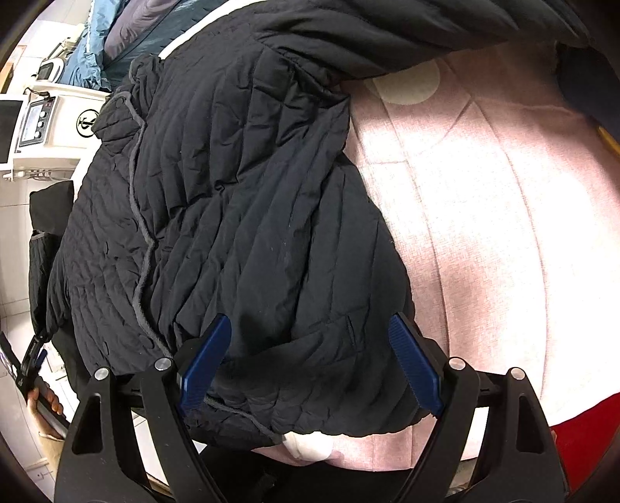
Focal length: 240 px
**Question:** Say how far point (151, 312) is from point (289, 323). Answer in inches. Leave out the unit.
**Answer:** 4.3

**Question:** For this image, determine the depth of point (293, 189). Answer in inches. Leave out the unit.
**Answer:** 5.3

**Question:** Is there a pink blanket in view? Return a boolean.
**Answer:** true

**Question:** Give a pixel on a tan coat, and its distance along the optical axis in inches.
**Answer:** not found

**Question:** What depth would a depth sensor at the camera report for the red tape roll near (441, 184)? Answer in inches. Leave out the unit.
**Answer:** not in this picture

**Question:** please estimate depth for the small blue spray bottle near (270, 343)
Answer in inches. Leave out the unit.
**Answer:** not found

